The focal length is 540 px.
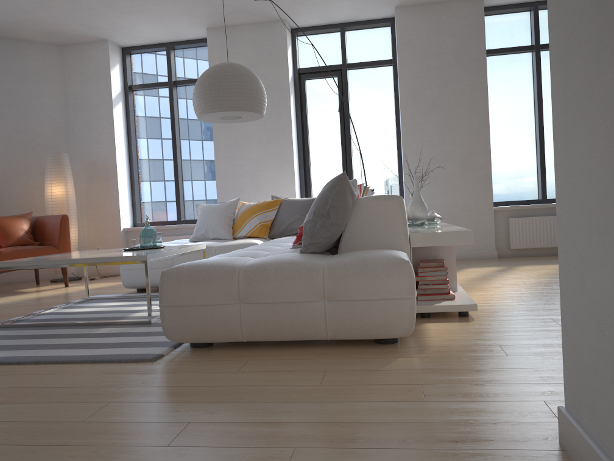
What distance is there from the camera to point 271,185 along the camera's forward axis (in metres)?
6.62

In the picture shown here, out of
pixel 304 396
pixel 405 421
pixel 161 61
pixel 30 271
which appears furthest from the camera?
pixel 161 61

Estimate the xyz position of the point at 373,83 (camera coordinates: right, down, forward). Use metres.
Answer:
(0.84, -1.86, 6.84)

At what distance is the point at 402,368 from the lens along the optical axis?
218 centimetres

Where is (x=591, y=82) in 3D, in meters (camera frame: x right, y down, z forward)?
(0.59, -0.31, 1.12)

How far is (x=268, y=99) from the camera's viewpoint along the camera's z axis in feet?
21.6

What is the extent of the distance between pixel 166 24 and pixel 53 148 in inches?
84.8

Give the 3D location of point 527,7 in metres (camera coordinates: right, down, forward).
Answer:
(2.63, -2.65, 6.42)

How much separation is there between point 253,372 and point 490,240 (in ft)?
15.3

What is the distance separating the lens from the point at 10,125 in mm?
6611

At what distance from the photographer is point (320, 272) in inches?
100

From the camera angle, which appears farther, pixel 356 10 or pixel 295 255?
pixel 356 10

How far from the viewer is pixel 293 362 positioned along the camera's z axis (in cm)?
236

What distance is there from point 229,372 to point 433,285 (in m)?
1.52

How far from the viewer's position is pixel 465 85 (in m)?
6.22

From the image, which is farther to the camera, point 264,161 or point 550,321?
point 264,161

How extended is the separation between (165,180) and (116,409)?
18.7 ft

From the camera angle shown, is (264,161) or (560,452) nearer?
(560,452)

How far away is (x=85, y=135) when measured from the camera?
6.96 meters

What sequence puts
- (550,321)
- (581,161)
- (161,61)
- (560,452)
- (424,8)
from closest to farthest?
1. (581,161)
2. (560,452)
3. (550,321)
4. (424,8)
5. (161,61)

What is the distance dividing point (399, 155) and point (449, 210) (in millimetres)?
957

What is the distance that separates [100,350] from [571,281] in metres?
2.27

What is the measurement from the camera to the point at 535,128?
6566 millimetres
